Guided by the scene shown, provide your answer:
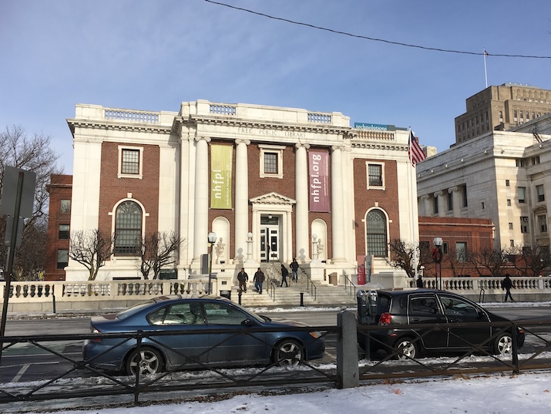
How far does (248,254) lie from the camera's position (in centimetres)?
3549

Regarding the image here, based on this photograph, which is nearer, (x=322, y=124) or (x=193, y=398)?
(x=193, y=398)

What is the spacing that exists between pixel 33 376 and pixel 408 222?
39.4m

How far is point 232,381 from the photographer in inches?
320

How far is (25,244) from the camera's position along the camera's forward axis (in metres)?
49.5

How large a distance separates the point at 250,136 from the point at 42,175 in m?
21.2

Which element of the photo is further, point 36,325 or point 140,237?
point 140,237

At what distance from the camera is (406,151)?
4588 centimetres

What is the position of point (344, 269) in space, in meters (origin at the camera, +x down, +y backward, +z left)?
(5.07, -39.97, -5.64)

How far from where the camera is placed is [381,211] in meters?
44.7

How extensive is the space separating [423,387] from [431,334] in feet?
10.8

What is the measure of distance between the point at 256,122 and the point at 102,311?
19.8 meters

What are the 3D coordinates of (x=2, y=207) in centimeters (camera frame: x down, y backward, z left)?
(0, -859, 470)

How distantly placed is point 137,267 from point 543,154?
54935 mm

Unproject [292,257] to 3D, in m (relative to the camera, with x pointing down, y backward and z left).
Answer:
(4.06, -39.99, -1.38)

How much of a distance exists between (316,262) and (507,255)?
23728mm

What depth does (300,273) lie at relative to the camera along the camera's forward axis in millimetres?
37075

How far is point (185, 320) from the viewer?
9.62 m

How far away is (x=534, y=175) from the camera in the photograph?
2633 inches

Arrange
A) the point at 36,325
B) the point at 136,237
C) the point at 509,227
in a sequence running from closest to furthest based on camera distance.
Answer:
1. the point at 36,325
2. the point at 136,237
3. the point at 509,227

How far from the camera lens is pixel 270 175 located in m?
40.9

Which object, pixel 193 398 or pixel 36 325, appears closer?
pixel 193 398

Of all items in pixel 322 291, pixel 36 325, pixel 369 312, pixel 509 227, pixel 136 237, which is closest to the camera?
pixel 369 312
